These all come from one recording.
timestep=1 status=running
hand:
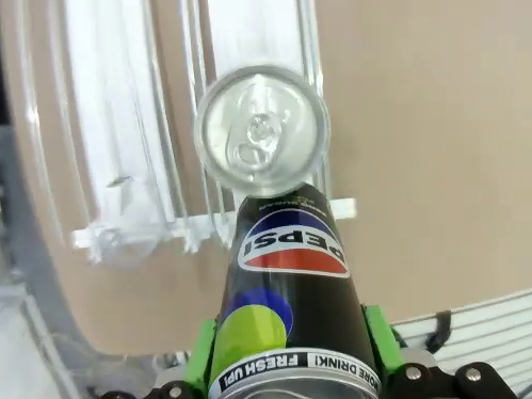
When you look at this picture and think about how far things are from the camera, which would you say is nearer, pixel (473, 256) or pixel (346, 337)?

pixel (346, 337)

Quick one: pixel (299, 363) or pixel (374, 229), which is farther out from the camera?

pixel (374, 229)

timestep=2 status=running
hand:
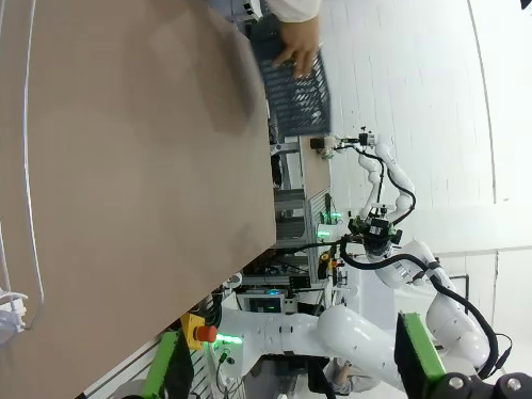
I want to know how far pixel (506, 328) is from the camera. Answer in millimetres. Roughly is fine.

3722

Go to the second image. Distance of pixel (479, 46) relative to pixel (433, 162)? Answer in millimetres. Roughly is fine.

1422

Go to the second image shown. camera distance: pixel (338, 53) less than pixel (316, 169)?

No.

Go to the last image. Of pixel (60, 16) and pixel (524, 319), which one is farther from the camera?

pixel (524, 319)

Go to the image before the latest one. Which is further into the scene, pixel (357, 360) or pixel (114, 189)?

pixel (114, 189)

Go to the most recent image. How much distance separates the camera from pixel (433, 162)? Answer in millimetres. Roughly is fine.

3886

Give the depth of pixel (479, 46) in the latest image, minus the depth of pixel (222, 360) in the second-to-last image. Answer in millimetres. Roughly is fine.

3448

